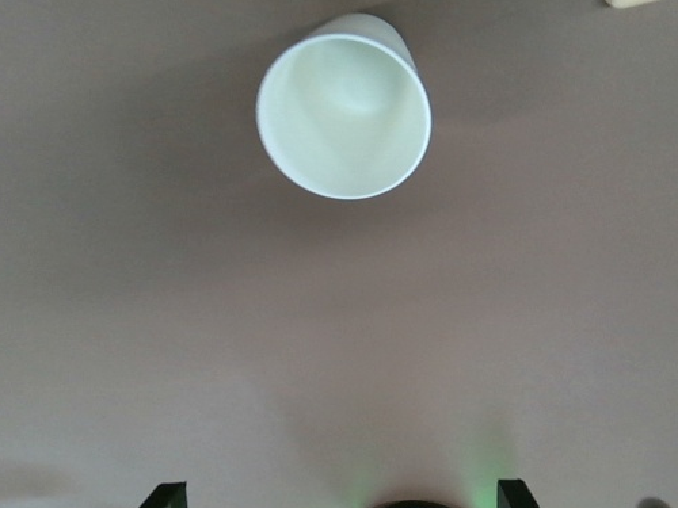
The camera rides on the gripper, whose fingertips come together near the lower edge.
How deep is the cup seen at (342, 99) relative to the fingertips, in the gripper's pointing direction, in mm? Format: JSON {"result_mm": 152}
